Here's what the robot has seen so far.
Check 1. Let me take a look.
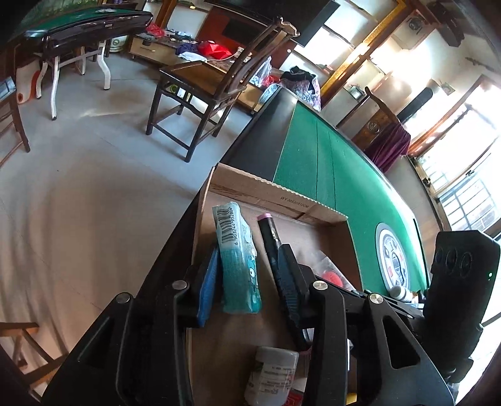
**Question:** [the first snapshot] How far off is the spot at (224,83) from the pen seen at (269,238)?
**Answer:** Approximately 882 mm

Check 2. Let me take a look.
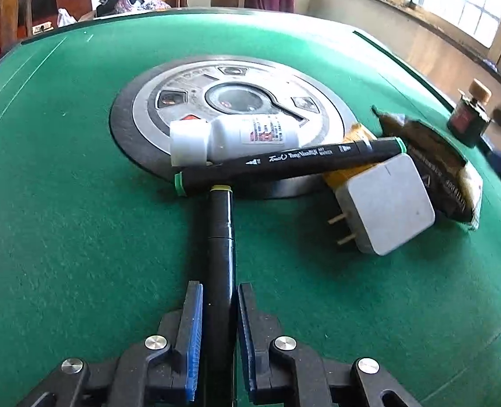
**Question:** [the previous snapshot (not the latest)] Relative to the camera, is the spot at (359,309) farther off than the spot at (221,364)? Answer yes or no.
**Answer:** No

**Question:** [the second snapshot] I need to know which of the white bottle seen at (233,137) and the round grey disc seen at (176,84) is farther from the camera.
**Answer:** The round grey disc

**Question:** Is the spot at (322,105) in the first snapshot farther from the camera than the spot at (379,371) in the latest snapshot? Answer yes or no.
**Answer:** Yes

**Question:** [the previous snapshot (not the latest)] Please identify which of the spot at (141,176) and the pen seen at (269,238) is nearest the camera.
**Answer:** The pen seen at (269,238)

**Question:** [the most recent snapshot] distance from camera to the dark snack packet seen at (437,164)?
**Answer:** Approximately 165 mm

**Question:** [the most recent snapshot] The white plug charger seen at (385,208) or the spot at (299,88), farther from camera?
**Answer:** The spot at (299,88)

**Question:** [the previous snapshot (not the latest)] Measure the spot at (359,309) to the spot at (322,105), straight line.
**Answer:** Approximately 2250 mm

